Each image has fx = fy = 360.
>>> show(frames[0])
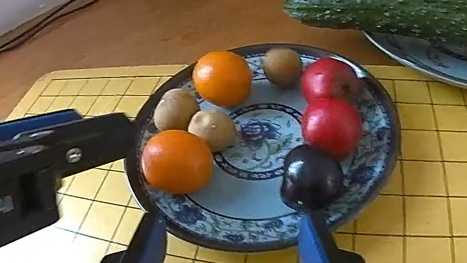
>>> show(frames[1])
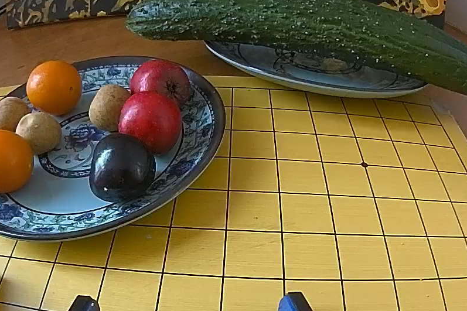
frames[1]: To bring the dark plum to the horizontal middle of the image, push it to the right.
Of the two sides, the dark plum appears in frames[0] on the right.
